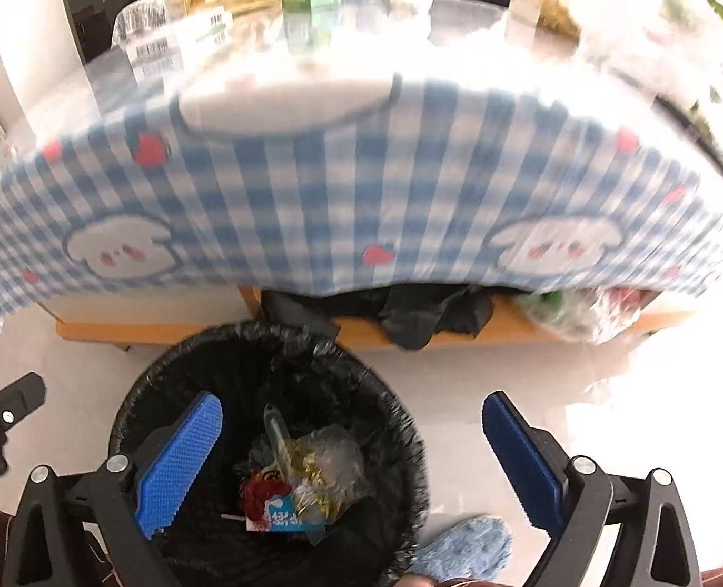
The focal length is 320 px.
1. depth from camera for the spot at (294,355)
26.3 centimeters
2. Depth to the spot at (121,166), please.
13.5 centimeters
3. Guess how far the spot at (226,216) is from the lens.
17.7 centimeters
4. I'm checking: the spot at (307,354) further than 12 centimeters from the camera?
yes
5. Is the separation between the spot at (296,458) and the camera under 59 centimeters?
yes
